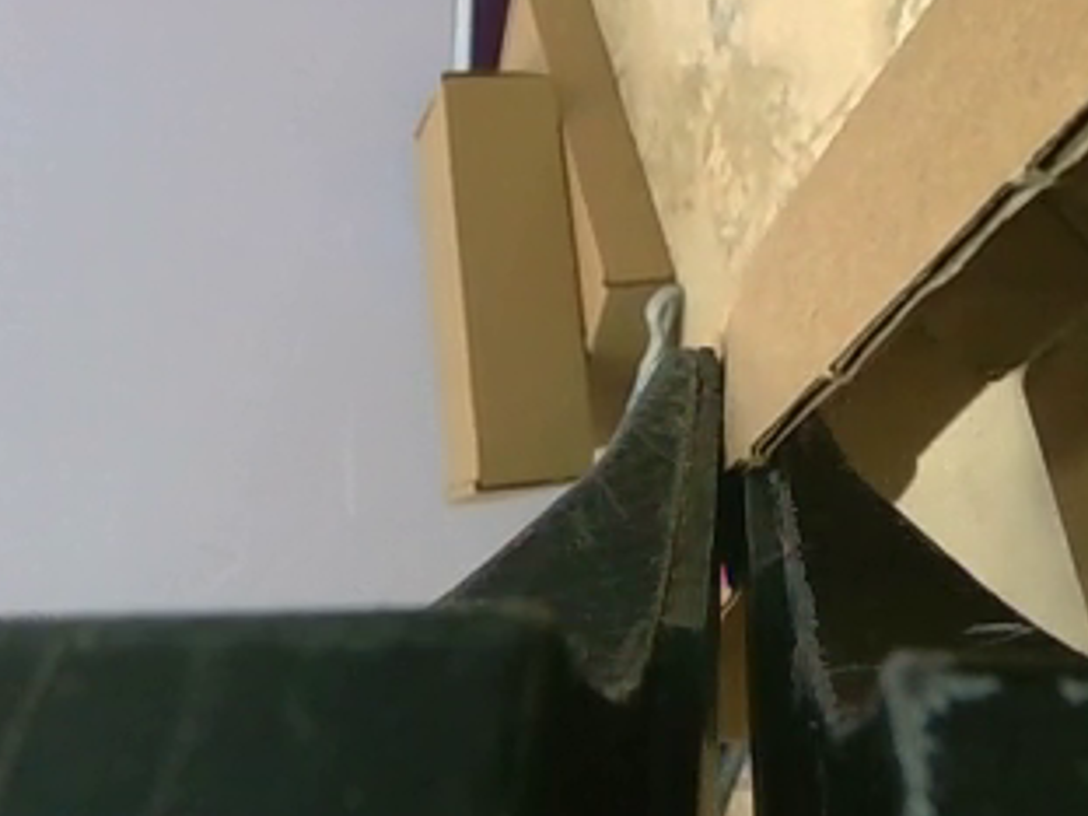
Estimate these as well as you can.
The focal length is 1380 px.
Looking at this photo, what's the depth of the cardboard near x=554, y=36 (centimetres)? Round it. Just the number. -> 65
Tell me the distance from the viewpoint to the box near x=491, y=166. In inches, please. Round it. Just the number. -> 24
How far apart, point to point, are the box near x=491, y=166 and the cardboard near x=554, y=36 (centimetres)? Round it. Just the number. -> 9
